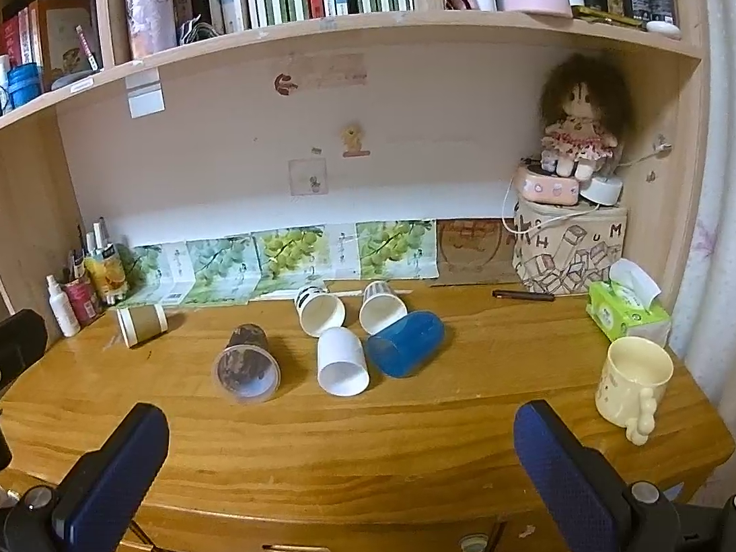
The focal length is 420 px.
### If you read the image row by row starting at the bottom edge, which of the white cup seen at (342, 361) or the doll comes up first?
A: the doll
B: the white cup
B

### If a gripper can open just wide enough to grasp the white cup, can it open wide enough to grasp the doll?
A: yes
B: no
B

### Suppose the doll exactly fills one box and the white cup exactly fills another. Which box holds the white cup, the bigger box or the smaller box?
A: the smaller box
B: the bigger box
A

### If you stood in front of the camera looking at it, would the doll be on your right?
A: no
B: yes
A

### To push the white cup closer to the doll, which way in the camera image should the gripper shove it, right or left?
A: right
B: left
A

